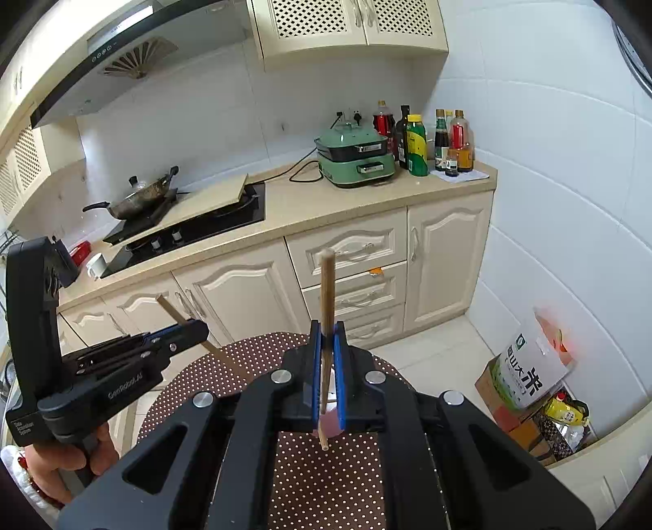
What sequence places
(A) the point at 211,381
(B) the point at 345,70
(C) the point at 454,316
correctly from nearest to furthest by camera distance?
1. (A) the point at 211,381
2. (B) the point at 345,70
3. (C) the point at 454,316

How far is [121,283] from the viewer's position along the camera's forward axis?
2.254 feet

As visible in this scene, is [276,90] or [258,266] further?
[276,90]

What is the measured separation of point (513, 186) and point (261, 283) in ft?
3.139

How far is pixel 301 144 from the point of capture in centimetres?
110.2

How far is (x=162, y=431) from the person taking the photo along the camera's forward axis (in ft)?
0.156

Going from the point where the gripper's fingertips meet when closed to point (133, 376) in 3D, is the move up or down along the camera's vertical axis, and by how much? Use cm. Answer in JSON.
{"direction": "down", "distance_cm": 1.7}

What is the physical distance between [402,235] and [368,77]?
81.4 centimetres

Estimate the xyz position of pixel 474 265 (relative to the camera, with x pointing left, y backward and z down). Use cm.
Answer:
(-68.1, -100.1, -0.3)

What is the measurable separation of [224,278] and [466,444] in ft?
2.677

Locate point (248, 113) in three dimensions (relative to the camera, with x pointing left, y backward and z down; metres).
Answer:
(0.351, -0.965, -0.699)

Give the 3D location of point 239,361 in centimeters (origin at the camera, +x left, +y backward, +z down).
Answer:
(17.1, -46.1, 19.2)

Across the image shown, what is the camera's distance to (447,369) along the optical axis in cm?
102.9

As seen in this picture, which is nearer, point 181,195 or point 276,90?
point 276,90

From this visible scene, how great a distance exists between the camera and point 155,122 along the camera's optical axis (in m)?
0.861

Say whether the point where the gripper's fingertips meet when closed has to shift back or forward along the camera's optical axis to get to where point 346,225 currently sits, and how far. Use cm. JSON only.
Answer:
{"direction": "forward", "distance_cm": 63.0}

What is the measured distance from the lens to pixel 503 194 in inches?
29.43

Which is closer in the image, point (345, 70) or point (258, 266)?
point (258, 266)

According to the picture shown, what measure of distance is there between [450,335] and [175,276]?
4.195ft

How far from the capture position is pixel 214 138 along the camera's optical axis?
39.16 inches

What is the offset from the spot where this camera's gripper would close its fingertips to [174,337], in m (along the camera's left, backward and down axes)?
(0.106, -0.019, 0.014)

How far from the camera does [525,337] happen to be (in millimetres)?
593

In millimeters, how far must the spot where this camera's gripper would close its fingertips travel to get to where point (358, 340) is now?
1044

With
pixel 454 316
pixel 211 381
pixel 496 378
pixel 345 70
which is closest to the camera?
pixel 211 381

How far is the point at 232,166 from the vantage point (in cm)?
109.8

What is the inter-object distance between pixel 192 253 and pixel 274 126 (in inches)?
28.18

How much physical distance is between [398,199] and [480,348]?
90.5 centimetres
